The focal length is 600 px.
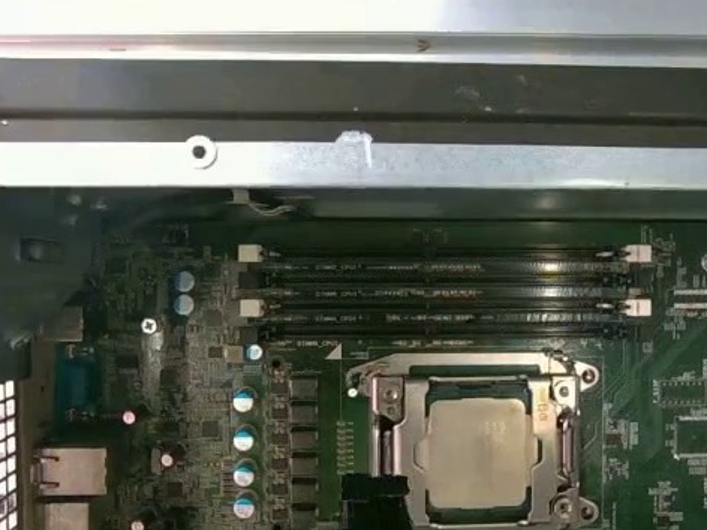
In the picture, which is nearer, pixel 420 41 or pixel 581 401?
pixel 581 401

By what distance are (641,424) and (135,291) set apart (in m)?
0.214

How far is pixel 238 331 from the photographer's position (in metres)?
0.218

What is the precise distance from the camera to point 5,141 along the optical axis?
8.6 centimetres

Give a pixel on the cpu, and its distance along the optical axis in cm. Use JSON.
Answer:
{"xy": [480, 454], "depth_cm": 23.3}

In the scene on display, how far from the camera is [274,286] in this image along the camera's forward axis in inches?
9.18

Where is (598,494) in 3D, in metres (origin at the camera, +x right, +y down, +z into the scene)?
(0.101, 0.095, 0.245)

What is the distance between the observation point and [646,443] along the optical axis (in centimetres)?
24.6

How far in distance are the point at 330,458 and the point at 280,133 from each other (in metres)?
0.178

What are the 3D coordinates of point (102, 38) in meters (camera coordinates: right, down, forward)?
(-0.110, -0.100, 0.257)

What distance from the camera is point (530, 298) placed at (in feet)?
0.794

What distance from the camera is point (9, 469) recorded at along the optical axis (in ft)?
0.624

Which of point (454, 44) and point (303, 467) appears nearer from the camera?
point (303, 467)

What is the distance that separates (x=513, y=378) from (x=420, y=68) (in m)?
0.176

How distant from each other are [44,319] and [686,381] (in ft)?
0.800

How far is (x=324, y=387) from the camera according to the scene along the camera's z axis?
0.238m

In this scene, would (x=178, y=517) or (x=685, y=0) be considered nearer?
(x=178, y=517)

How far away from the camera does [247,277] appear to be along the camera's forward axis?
0.219m
